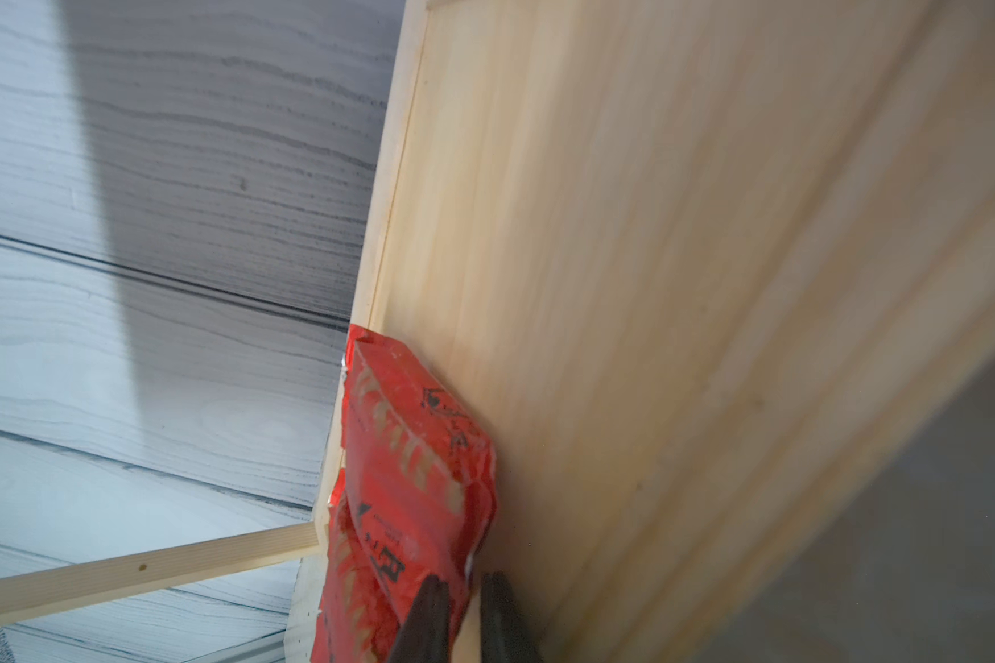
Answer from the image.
Input: How far must the end effector travel sideways and vertically to aim directly at the red tea bag seen at column 417, row 461?
1) 1 centimetre to the left / 3 centimetres up
2) 1 centimetre to the left / 3 centimetres down
Output: 1
Input: How far away from the viewer does the red tea bag seen at column 417, row 461 sit?
1) 15 centimetres
2) 9 centimetres
Output: 2
